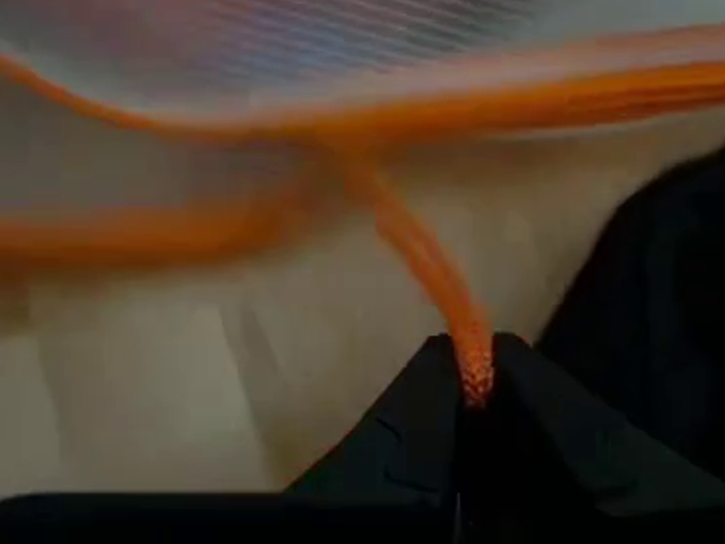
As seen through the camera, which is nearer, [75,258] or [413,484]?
[413,484]

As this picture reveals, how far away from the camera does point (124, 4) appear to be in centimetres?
19.0

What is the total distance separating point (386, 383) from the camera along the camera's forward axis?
0.167 m

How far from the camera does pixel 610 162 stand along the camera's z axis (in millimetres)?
188

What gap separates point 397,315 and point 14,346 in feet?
0.312

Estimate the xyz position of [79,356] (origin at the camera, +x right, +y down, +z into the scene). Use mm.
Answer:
(-69, 21, 163)

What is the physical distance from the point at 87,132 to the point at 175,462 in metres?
0.094

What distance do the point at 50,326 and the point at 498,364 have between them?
0.400 feet

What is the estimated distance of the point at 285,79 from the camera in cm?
18.5

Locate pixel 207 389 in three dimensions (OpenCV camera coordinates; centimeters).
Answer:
(-3.8, 2.9, 16.3)

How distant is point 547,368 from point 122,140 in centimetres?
14.1

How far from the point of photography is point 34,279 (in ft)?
0.550

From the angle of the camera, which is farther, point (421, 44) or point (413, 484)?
point (421, 44)

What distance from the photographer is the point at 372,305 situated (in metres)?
0.172

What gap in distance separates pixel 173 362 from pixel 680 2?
0.644 ft

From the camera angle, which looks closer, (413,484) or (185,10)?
(413,484)

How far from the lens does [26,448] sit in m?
0.157

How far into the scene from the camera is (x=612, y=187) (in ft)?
0.607

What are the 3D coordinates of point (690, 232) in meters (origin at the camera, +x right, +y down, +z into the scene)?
(0.092, -0.011, 0.172)

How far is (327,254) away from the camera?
0.176m

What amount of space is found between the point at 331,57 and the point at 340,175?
0.036 metres
